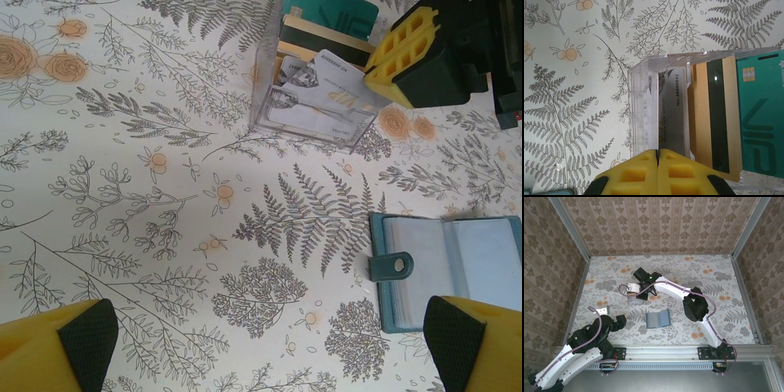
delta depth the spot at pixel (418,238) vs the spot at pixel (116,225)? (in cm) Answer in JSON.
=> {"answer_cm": 6.7}
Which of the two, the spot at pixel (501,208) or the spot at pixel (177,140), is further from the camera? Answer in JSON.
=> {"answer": "spot at pixel (501,208)"}
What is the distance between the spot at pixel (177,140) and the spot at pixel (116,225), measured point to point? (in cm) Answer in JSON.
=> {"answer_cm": 8.2}
